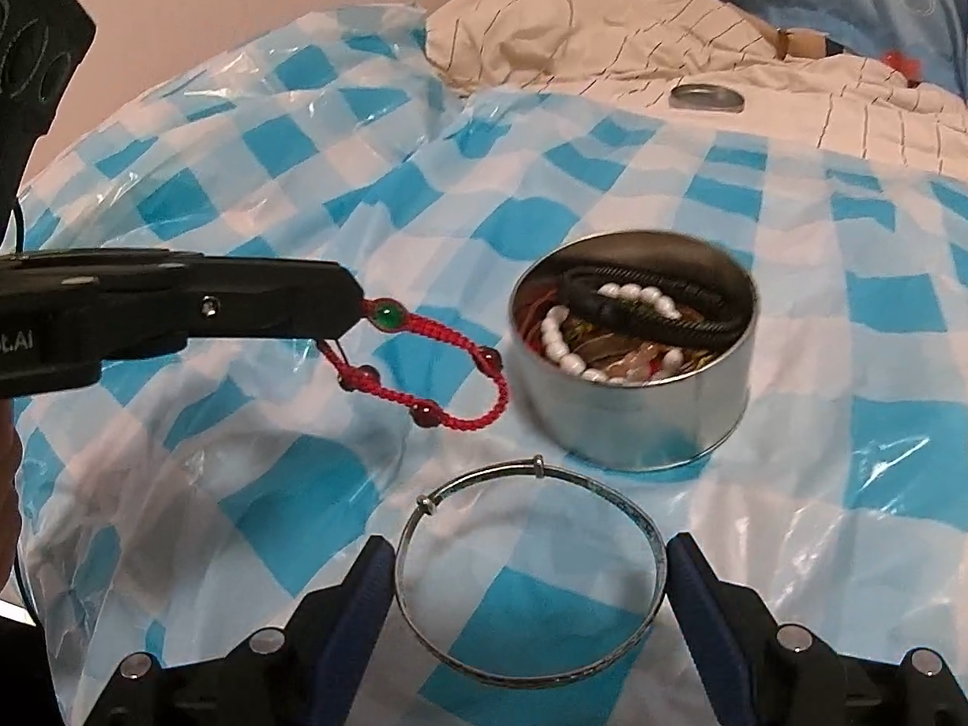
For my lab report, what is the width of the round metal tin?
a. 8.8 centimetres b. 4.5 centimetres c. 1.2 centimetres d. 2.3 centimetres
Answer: a.
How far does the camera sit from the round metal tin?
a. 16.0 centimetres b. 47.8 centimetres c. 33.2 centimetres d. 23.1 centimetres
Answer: a.
